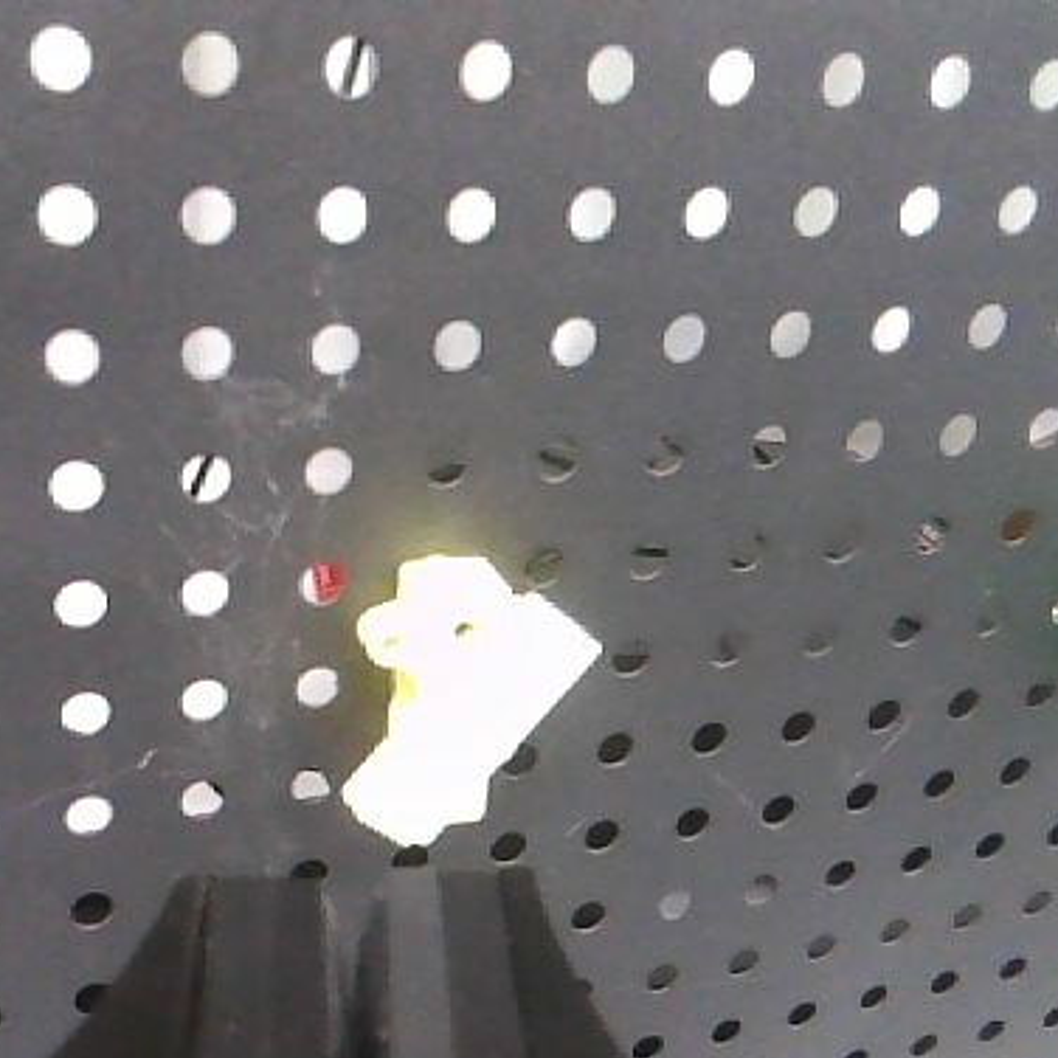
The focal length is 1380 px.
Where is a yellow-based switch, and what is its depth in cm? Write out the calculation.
Location: (485, 659)
Endpoints: (354, 812), (511, 592)
Size in the image = √((511 - 354)² + (812 - 592)²) = 270 px
Actual size ≈ 3.6 cm
Distance from the camera = focal length × actual size / size in the image = 1380 × 3.6 / 270 = 18.4 cm
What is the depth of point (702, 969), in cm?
23.9
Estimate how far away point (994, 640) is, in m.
0.226
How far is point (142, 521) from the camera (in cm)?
17.4
